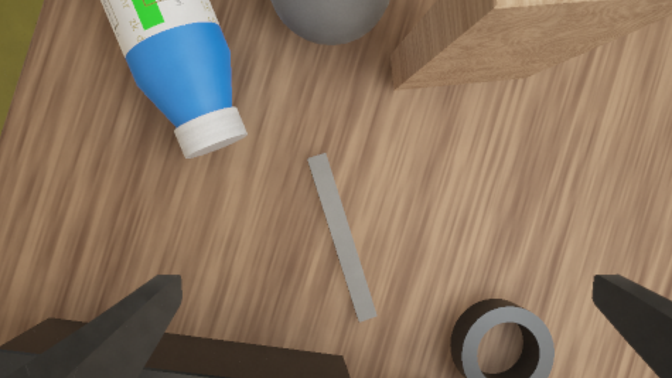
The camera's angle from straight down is 5°.
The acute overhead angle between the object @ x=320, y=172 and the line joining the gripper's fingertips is 73°.
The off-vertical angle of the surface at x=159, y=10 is 86°.
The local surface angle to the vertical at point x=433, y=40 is 0°.
